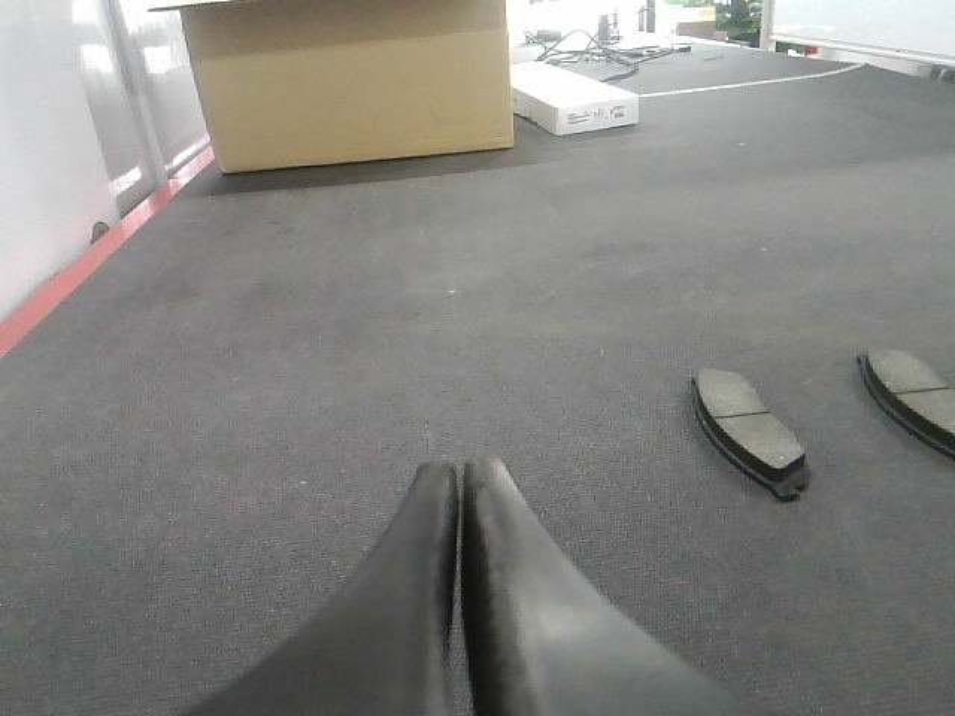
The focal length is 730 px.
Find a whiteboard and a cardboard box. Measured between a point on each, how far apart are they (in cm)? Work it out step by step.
Whiteboard: pixel (897, 29), depth ≈ 144.4 cm
Cardboard box: pixel (303, 81), depth ≈ 107.7 cm
Gap in the image plane ≈ 110.5 cm
Depth gap = 144.4 - 107.7 = 36.7 cm
Distance = sqrt(gap in the image plane^2 + depth gap^2) = sqrt(110.5^2 + 36.7^2) = 116.4 cm
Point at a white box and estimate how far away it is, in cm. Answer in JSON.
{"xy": [561, 100], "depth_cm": 120.2}
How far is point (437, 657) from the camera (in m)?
0.07
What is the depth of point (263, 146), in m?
1.12
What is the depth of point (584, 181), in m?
0.92
